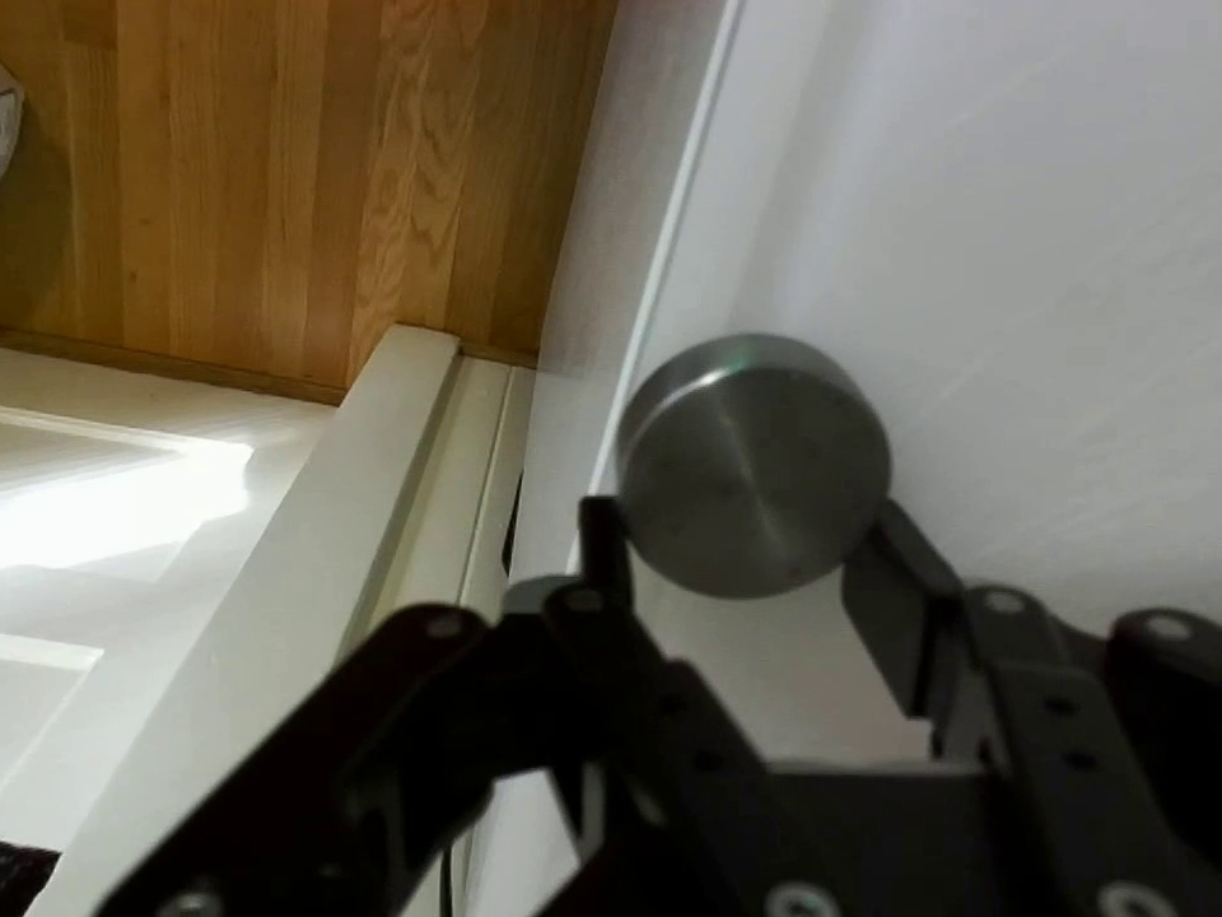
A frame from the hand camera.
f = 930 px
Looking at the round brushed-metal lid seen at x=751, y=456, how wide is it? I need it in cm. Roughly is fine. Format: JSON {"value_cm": 4}
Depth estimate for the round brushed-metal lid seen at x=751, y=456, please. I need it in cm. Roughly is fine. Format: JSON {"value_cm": 15}
